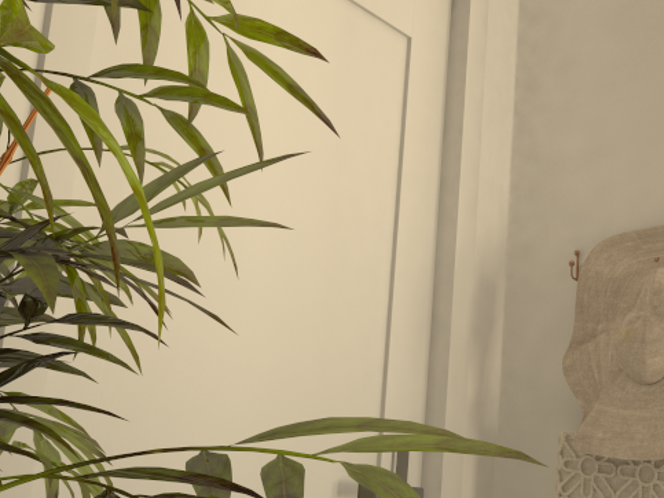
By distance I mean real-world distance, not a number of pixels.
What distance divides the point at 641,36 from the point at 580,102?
156mm

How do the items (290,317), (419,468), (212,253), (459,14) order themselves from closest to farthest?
1. (212,253)
2. (290,317)
3. (419,468)
4. (459,14)

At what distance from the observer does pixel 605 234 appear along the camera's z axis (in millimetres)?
2070

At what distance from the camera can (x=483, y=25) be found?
213 centimetres

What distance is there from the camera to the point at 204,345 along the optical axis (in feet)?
5.16

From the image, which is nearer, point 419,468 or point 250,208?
point 250,208

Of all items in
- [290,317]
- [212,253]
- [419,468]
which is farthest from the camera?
[419,468]

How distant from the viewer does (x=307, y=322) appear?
175cm

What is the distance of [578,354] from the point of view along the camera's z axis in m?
2.00

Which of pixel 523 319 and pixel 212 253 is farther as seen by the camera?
pixel 523 319

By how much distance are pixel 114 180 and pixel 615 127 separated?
100 centimetres

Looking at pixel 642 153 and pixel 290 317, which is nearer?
pixel 290 317

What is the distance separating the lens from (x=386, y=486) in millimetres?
711

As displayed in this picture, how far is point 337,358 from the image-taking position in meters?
1.81

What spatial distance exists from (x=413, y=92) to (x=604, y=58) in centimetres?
39

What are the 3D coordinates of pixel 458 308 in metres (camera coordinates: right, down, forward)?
(0.21, 0.10, 2.01)

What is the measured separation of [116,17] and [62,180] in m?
0.55

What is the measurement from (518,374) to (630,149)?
435 millimetres

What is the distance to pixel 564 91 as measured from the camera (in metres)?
2.17

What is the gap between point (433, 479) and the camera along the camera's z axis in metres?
1.96

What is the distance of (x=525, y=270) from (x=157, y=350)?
854 millimetres

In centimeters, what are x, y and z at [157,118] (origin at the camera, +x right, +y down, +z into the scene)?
(-22, -16, 152)

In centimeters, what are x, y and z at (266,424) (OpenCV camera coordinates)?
(-9, 24, 167)
